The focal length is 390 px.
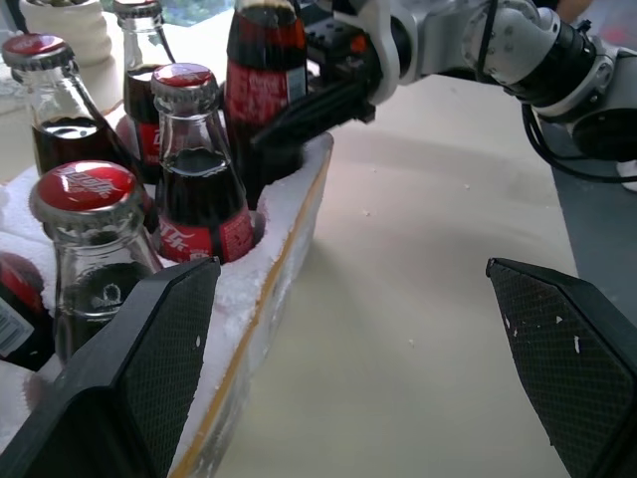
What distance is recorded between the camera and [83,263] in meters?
0.133

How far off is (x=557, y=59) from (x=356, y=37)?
0.151m

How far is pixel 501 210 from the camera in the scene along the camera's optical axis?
15.76 inches

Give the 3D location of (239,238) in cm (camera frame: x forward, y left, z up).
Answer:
(21.5, 4.3, 0.2)

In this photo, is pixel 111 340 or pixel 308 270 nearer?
pixel 111 340

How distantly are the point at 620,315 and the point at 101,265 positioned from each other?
0.472ft

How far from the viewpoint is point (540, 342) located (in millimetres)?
79

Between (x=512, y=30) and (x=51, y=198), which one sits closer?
(x=51, y=198)

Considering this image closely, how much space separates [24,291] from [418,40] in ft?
0.886

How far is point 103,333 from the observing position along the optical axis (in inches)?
2.56

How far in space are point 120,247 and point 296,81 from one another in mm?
139

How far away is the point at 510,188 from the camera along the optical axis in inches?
16.90

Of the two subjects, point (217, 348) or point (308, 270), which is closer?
point (217, 348)

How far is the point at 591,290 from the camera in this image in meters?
0.073

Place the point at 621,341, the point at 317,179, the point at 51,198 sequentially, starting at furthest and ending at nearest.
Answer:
the point at 317,179 > the point at 51,198 > the point at 621,341

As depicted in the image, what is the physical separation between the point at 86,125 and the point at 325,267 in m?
0.195

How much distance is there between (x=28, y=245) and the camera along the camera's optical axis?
0.669ft

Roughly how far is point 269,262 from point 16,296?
0.378 ft

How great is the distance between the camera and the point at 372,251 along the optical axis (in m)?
0.343

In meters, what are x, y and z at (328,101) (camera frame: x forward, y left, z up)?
(0.236, -0.006, 0.084)

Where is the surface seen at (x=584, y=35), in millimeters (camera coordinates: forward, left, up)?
(281, -193, 150)

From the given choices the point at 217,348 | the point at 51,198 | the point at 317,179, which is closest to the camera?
the point at 51,198

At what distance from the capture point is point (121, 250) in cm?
13.6
